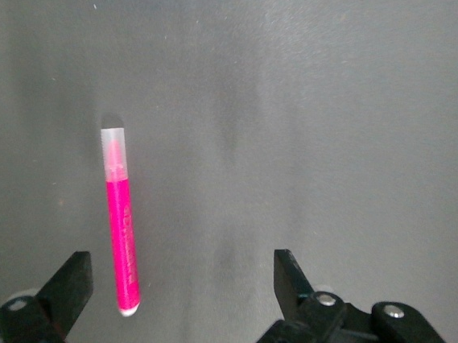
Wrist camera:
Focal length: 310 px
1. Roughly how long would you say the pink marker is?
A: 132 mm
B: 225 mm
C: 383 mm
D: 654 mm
A
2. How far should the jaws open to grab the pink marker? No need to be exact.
15 mm
